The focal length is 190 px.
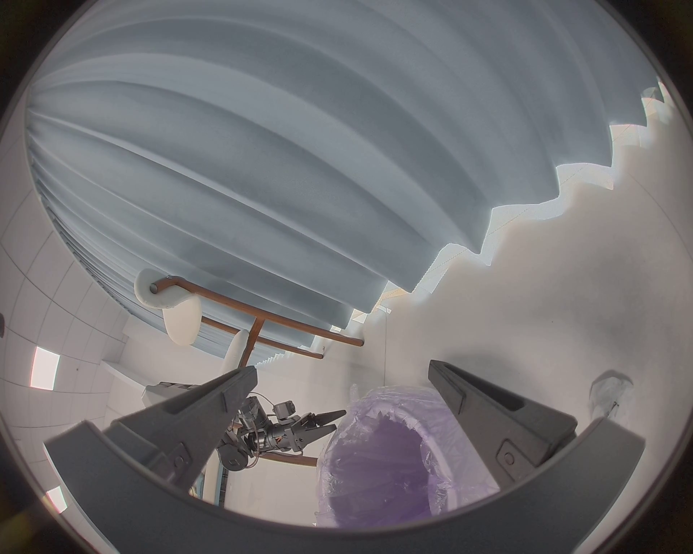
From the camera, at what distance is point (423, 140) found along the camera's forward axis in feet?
0.899

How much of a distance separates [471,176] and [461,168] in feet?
0.109

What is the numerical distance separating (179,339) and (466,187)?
3.628 ft

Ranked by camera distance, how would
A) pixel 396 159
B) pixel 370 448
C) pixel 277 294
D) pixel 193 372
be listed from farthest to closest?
pixel 193 372
pixel 277 294
pixel 396 159
pixel 370 448

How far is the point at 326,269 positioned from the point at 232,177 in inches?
14.30

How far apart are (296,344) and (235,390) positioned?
100.6cm

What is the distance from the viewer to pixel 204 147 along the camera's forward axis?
0.913 ft

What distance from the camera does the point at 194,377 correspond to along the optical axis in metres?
2.507

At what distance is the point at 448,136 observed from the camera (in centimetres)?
26.8

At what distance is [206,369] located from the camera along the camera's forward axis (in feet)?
8.858

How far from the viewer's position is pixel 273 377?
5.105ft

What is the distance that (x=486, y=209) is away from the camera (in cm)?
35.9

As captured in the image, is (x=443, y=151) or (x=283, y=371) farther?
(x=283, y=371)

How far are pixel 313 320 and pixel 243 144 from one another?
70.1 centimetres

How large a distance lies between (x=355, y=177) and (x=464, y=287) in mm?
370

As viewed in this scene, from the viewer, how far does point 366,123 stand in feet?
0.770

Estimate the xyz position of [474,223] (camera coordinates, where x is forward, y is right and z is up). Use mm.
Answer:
(351, 279, 120)

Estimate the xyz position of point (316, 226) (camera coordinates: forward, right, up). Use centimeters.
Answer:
(40.2, -6.7, 11.4)

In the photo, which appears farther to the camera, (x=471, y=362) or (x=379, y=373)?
(x=379, y=373)

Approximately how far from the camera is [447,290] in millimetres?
470

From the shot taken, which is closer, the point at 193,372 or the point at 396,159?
the point at 396,159

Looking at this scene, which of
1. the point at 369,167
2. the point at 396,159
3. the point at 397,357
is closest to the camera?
the point at 396,159

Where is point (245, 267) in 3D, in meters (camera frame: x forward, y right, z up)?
(0.623, -0.360, 0.039)
